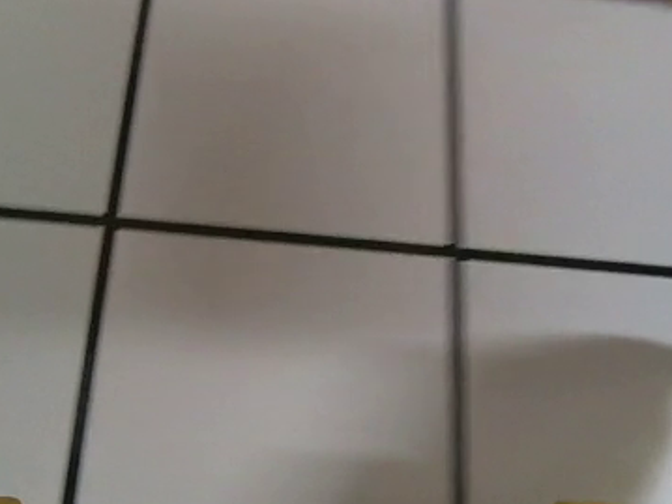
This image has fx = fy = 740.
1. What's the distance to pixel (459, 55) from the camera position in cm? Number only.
24.3
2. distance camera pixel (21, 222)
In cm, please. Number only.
20.3
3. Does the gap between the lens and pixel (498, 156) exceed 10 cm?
yep
